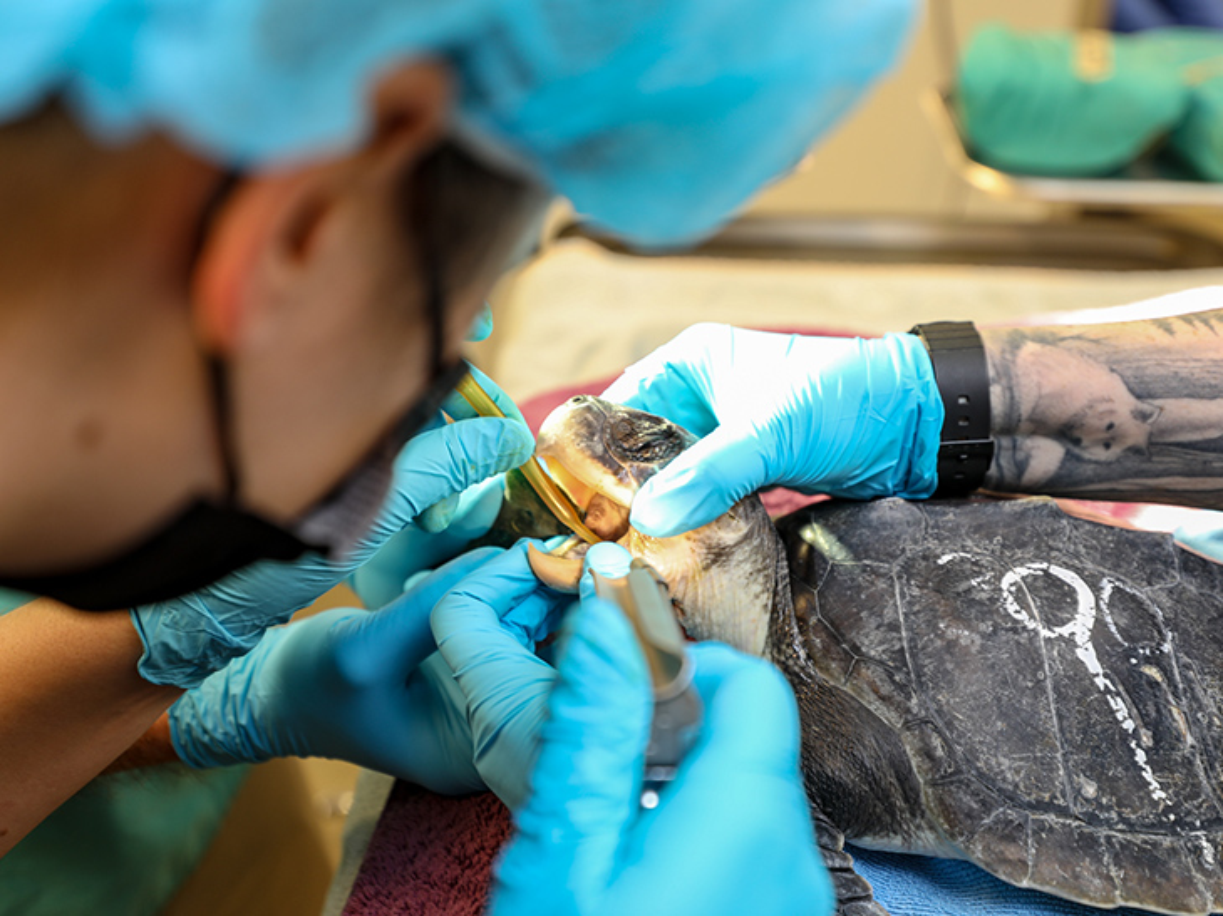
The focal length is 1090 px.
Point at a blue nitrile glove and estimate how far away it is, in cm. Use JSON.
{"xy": [304, 580], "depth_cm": 37.2}
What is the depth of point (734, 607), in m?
0.400
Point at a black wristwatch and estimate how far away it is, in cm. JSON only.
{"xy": [960, 404], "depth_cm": 41.7}
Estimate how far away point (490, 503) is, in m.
0.437
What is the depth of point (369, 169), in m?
0.217
